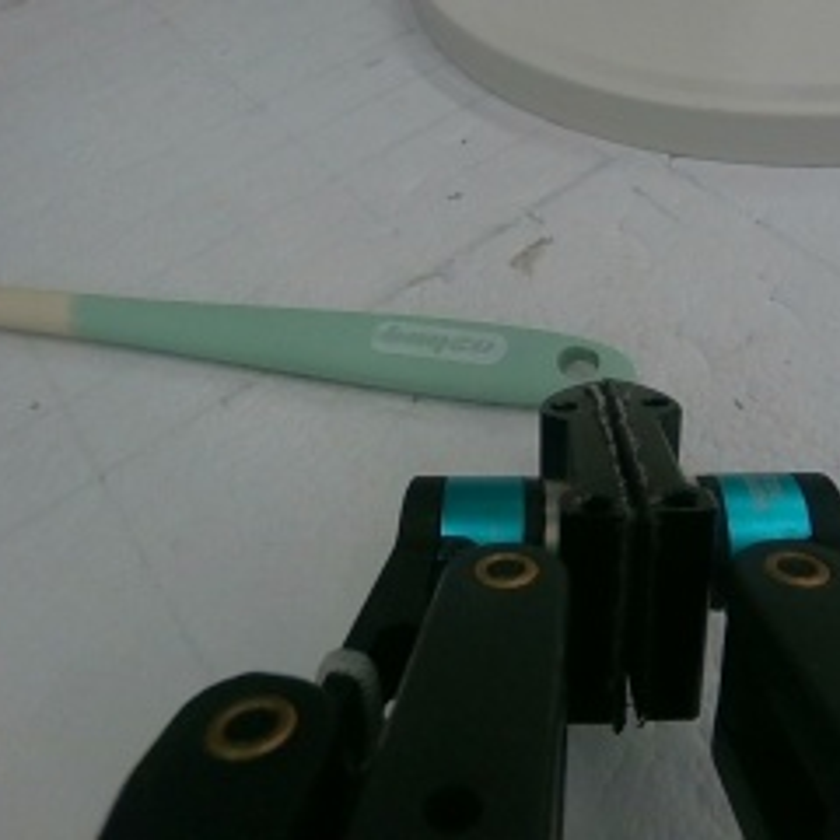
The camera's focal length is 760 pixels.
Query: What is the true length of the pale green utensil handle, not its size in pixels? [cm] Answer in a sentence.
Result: It's about 10.9 centimeters long.
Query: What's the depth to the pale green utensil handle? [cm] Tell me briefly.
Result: 13.2 centimeters or so.
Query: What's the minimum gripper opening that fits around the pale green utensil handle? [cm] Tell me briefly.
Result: Roughly 1.3 centimeters.
